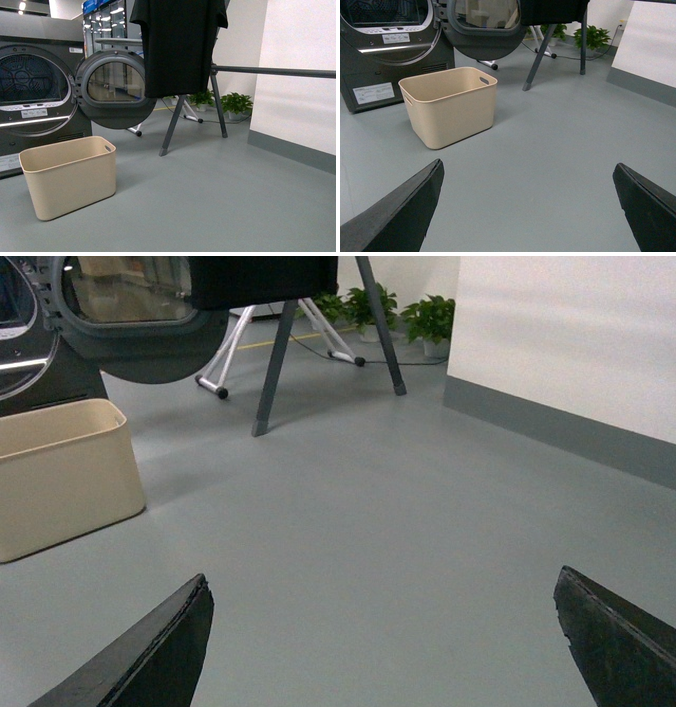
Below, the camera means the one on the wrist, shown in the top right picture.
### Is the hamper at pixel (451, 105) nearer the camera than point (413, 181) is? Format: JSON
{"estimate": false}

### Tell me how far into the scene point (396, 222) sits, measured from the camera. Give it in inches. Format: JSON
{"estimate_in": 2.6}

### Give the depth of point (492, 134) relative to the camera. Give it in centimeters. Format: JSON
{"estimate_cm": 103.1}

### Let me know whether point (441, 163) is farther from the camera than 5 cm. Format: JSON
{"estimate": true}

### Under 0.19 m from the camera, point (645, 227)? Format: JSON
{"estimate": true}

